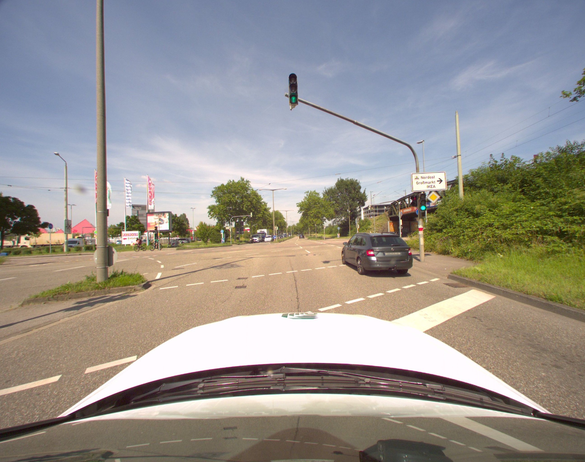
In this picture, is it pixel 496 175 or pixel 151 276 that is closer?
pixel 151 276

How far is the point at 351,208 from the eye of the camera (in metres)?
61.2

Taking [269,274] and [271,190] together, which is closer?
[269,274]

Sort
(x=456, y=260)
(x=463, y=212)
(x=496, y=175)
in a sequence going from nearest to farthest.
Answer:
(x=456, y=260)
(x=463, y=212)
(x=496, y=175)

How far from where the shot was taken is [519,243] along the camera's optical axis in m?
8.42

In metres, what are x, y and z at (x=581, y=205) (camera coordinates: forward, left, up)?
(7.61, -9.92, 0.83)

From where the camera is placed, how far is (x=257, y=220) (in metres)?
65.1

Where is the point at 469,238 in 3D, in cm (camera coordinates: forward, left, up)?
(1190, -940, -45)

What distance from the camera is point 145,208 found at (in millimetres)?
35868

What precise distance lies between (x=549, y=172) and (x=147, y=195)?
151 feet

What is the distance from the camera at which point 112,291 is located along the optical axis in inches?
230

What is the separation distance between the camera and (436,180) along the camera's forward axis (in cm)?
996

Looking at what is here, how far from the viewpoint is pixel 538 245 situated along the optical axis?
7.88 metres

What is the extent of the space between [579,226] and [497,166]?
43.7 ft

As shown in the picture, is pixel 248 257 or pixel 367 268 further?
pixel 248 257

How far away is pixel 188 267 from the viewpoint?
10.2 metres

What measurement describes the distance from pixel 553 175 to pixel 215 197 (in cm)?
4491

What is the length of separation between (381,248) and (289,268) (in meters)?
3.98

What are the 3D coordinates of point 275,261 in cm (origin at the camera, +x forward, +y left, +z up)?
(1155, 109, -167)

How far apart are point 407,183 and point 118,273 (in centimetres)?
1332

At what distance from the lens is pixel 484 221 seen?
10.8m

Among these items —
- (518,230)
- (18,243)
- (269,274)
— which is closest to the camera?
(269,274)

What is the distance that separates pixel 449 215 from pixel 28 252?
4156cm
